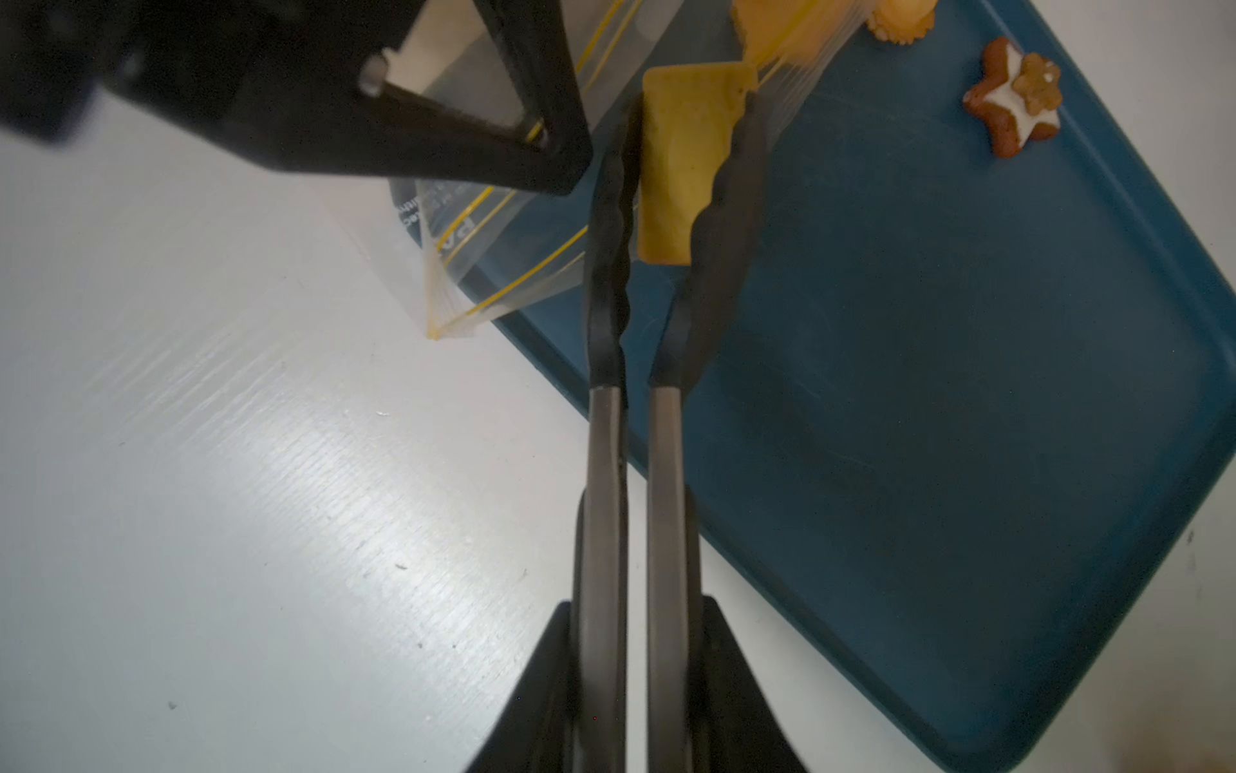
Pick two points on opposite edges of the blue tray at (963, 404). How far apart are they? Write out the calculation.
Real size: about 27.5 cm
Edge pixels: (787, 616), (1119, 132)
Size in the image = sqrt((1119 - 787)^2 + (616 - 132)^2) = 587 px
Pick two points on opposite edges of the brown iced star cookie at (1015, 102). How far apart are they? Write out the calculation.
Real size: about 4.6 cm
Edge pixels: (975, 85), (1060, 122)
Size in the image = sqrt((1060 - 975)^2 + (122 - 85)^2) = 93 px
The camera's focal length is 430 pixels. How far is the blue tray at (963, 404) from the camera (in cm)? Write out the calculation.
Distance = focal length * real size / size in the image = 430 * 27.5 / 587 = 20.1 cm
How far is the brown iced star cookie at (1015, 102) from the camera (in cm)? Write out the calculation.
Distance = focal length * real size / size in the image = 430 * 4.6 / 93 = 21.3 cm
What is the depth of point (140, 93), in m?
0.057
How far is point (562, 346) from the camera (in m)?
0.180
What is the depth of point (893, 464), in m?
0.205
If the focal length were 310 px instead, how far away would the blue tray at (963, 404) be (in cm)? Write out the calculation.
Distance = focal length * real size / size in the image = 310 * 27.5 / 587 = 14.5 cm
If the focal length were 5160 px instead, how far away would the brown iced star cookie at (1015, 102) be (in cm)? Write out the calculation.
Distance = focal length * real size / size in the image = 5160 * 4.6 / 93 = 255.2 cm
